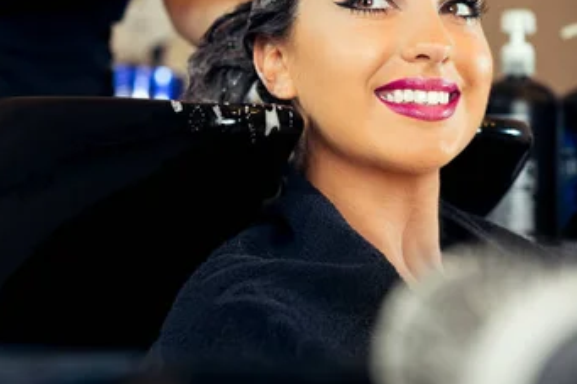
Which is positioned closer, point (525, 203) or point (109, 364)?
point (109, 364)

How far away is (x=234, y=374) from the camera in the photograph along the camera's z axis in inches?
10.3

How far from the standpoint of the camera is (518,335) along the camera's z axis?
0.24 metres

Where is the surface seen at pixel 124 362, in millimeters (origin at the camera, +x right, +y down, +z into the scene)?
(-35, 36, 267)

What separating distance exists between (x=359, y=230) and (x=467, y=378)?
0.58m

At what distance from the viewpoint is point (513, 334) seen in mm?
242

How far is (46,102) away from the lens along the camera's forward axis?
25.3 inches

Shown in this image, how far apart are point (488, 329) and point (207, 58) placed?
71cm

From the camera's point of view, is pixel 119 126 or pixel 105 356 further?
pixel 119 126

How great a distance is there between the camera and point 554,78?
6.97 ft

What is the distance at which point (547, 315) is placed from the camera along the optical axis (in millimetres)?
239

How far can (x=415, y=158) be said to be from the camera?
796 mm

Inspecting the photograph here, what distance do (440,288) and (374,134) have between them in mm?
510

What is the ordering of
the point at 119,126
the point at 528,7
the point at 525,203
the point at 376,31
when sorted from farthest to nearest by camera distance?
the point at 528,7
the point at 525,203
the point at 376,31
the point at 119,126

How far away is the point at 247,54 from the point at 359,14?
11 cm

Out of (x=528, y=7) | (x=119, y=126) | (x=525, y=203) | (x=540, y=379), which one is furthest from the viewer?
(x=528, y=7)

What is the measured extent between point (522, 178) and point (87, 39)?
465 millimetres

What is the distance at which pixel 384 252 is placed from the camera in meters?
0.82

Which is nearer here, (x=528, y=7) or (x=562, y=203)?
(x=562, y=203)

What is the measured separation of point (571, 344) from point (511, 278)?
3 centimetres

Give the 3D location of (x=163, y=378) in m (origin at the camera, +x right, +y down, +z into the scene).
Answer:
(-0.03, 0.04, 0.26)

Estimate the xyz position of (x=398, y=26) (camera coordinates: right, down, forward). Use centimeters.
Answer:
(7, -11, 80)

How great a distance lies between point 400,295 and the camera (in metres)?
0.31
